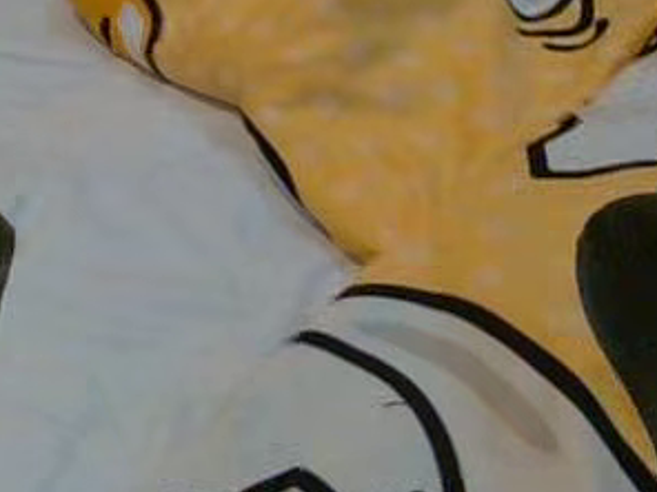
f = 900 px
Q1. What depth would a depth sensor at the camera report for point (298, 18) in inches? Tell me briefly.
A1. Looks like 16.2 inches.

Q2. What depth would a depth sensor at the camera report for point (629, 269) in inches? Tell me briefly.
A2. Looks like 3.9 inches.

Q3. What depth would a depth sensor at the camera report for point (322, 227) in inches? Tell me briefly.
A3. Looks like 13.5 inches.

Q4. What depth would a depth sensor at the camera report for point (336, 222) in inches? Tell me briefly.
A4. Looks like 13.2 inches.

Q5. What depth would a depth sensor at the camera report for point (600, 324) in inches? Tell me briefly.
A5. Looks like 4.2 inches.

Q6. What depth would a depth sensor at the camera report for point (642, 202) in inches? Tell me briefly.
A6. Looks like 4.0 inches.

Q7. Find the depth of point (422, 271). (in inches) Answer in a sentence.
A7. It's 11.8 inches away.

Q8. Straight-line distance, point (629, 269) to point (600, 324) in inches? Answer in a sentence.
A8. The distance is about 0.4 inches.

